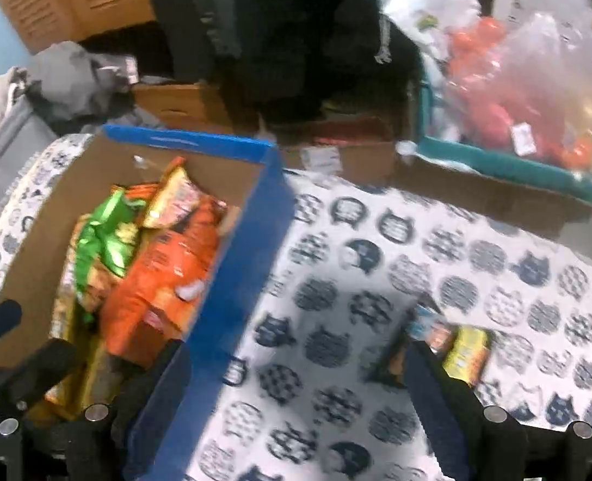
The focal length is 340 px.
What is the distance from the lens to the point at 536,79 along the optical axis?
30.0cm

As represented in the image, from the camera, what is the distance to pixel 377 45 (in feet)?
1.55

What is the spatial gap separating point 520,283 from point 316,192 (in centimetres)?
23.2

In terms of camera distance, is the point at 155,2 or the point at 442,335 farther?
the point at 155,2

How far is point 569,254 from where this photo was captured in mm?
268

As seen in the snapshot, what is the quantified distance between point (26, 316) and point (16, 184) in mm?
353

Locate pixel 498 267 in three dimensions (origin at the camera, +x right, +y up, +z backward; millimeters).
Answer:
(199, -24, -286)

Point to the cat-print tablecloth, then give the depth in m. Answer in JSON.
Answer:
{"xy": [421, 256], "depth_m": 0.306}

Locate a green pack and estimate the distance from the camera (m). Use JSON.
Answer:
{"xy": [108, 234], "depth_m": 0.273}

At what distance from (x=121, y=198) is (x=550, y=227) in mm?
626

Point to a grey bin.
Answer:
[1,171]

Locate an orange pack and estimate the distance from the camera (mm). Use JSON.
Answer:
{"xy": [160, 278], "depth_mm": 237}

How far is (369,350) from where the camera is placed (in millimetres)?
272

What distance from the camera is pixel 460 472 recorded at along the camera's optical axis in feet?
0.20

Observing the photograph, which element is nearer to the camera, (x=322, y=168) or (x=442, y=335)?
(x=442, y=335)

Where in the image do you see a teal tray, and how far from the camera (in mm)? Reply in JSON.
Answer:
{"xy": [519, 169], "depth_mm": 377}

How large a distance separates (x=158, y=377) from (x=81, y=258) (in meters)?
0.23

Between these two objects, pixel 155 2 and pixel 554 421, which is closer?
pixel 554 421

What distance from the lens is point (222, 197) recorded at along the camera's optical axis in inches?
14.40

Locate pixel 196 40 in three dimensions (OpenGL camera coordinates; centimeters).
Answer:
(-18.1, 36.8, -51.8)

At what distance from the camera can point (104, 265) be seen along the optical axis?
0.880 ft

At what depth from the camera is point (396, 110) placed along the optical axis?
2.261 feet
